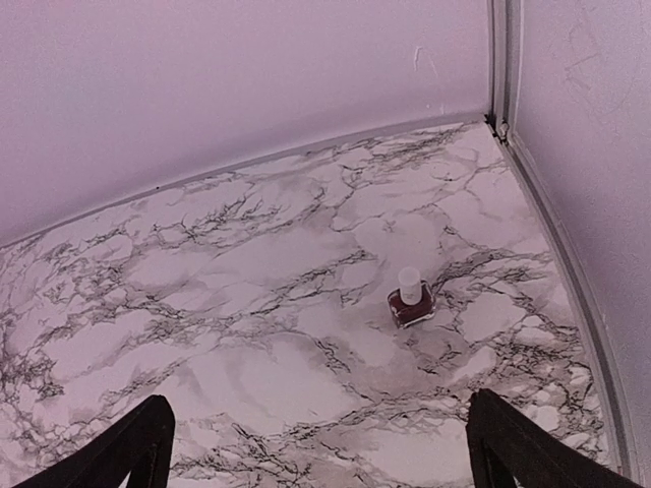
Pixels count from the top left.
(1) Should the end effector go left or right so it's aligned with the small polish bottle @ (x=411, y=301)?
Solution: right
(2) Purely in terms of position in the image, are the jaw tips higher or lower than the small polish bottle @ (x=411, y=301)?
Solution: lower
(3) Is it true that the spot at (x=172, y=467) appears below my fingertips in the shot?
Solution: yes
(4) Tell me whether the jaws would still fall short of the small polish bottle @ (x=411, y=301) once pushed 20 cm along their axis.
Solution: no
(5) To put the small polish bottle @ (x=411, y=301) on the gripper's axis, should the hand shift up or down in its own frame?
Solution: down
